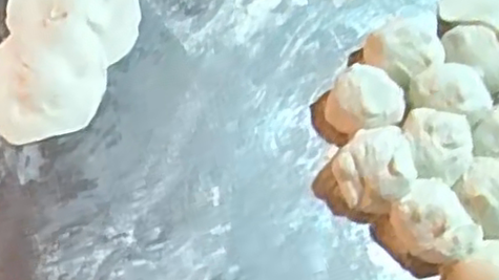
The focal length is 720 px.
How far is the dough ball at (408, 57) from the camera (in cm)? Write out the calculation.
Opposite edges: (365, 64), (427, 17)
Real size: about 5.8 cm
Apparent size = sqrt((427 - 365)^2 + (64 - 17)^2) = 78 px
Distance = focal length * real size / apparent size = 720 * 5.8 / 78 = 53.5 cm
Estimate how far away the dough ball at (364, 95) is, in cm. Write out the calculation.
Opposite edges: (324, 102), (405, 102)
Real size: about 5.9 cm
Apparent size = 405 - 324 = 81 px
Distance = focal length * real size / apparent size = 720 * 5.9 / 81 = 52.4 cm
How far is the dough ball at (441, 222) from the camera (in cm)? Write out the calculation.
Opposite edges: (411, 185), (475, 249)
Real size: about 6.0 cm
Apparent size = sqrt((475 - 411)^2 + (249 - 185)^2) = 91 px
Distance = focal length * real size / apparent size = 720 * 6.0 / 91 = 47.5 cm
